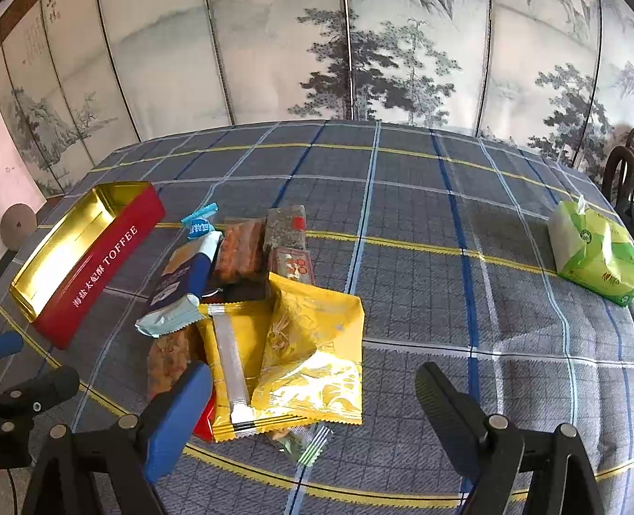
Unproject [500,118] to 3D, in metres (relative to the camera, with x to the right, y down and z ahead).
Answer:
(0.698, -0.554, 0.803)

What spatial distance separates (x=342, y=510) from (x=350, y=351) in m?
0.105

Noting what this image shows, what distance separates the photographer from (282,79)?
2.842ft

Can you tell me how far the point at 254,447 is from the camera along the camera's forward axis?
146mm

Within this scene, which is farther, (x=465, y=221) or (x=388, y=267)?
(x=465, y=221)

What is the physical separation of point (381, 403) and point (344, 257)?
136 millimetres

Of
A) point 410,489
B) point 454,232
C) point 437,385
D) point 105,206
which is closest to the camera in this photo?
point 437,385

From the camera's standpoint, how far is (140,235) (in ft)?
0.989

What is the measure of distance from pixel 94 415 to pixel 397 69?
1.087 meters

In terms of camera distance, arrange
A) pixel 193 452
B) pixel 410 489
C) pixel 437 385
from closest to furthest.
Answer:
pixel 437 385
pixel 410 489
pixel 193 452

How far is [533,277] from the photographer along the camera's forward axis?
0.731 feet

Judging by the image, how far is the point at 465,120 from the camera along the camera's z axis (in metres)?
0.863

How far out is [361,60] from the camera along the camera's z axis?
75.5 centimetres

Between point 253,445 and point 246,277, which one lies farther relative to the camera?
point 246,277

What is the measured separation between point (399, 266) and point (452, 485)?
0.186m

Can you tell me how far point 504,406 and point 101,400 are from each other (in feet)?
1.057

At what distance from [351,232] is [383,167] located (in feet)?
0.495

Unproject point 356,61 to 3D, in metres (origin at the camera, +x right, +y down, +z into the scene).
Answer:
(0.133, -0.660, 0.761)

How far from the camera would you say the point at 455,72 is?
730 millimetres

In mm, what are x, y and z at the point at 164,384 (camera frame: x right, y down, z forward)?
(-101, 81, 150)

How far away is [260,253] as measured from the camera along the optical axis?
0.244m

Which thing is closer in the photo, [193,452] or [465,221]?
[193,452]

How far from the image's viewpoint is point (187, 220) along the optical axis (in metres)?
0.287
